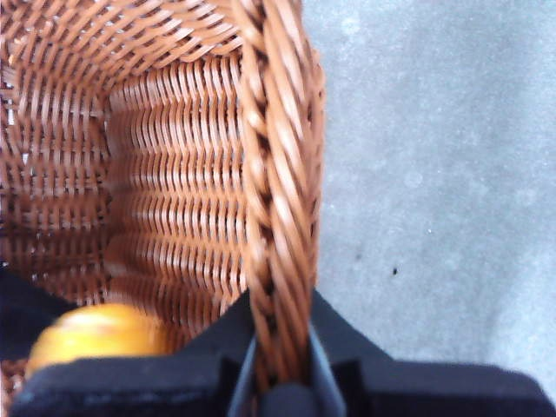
The spot at pixel (509, 274) closer than 7 inches to the lens? (yes/no) Answer: no
What's the as-the-crow-flies distance from the spot at pixel (405, 257) to the spot at pixel (300, 298)? Answer: 6.6 inches
Can you tell if the spot at pixel (76, 31) is more than 15 inches away from the camera? (yes/no) Answer: no
Can you tell how far the spot at pixel (361, 72) is from the camera? Answer: 10.8 inches
Order the spot at pixel (252, 151) and the spot at pixel (405, 257) by distance to the camera: which is closest? Answer: the spot at pixel (252, 151)
Give me the range from the camera to the spot at pixel (300, 298). Answer: 3.7 inches
distance camera the spot at pixel (9, 108) Answer: 8.8 inches
